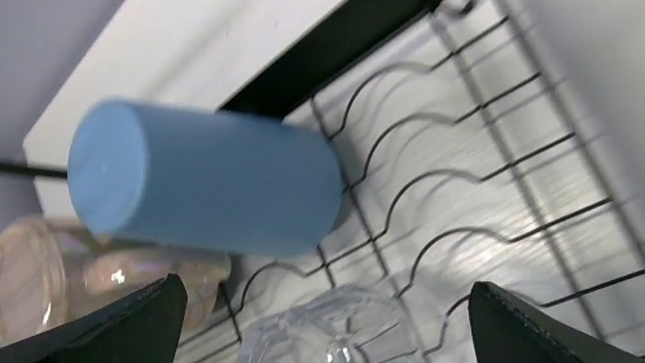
Is the blue tumbler seen at x=205, y=182 within 0.03m of the gripper's line of approach? True or false? false
What's the approach distance from the fingertips to the blue tumbler seen at x=205, y=182? In m, please. Answer in a sentence. The blue tumbler seen at x=205, y=182 is 0.082m ahead.
